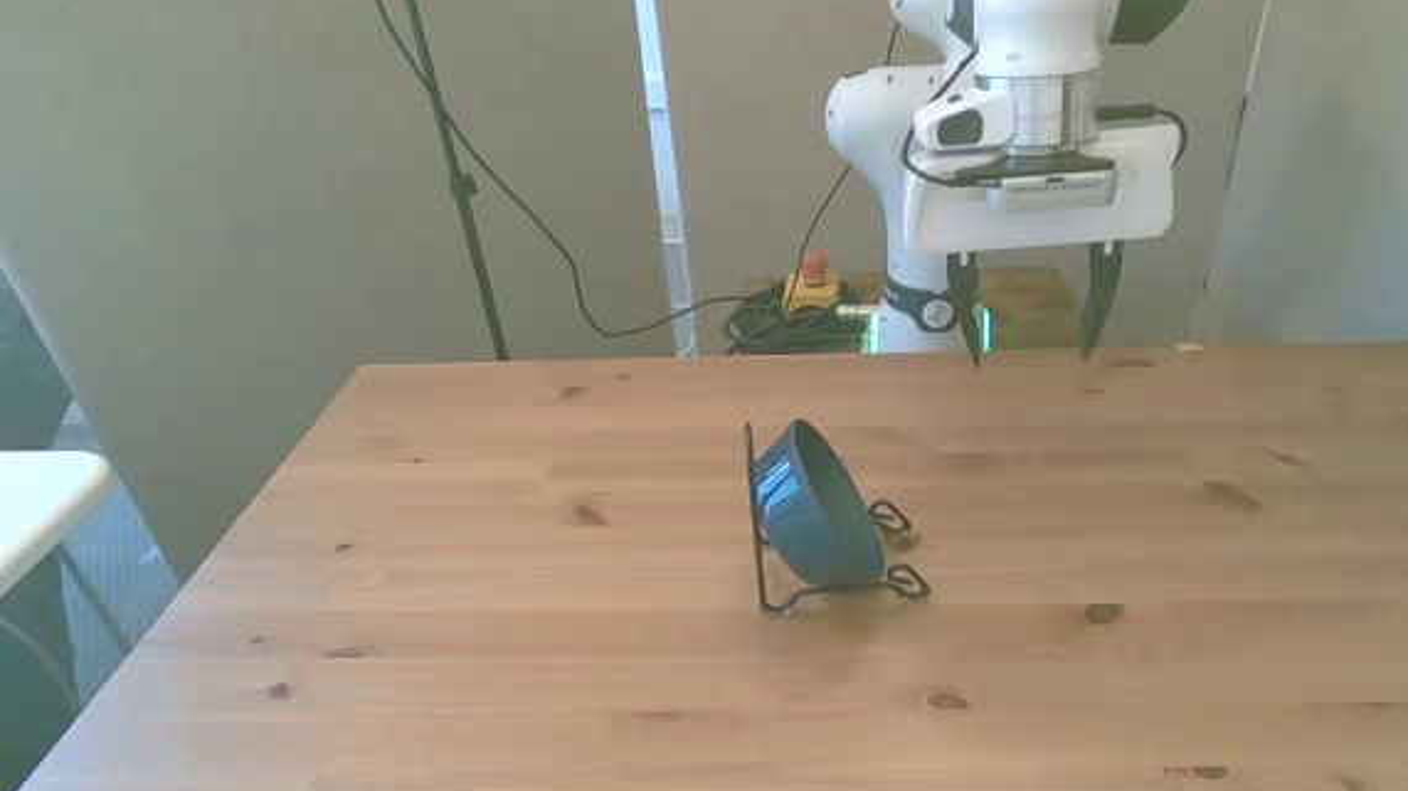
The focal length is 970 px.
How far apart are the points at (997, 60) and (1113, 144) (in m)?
0.105
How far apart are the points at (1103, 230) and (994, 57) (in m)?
0.151
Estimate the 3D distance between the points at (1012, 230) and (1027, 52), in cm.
12.7
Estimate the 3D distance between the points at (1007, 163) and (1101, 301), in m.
0.136
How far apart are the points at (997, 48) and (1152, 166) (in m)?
0.143
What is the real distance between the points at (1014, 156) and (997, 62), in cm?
6.6
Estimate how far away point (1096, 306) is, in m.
0.746
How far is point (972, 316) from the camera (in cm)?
75.5
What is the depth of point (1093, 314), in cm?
74.9
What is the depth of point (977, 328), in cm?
75.9
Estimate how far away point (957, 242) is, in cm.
72.0
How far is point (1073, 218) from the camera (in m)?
0.708
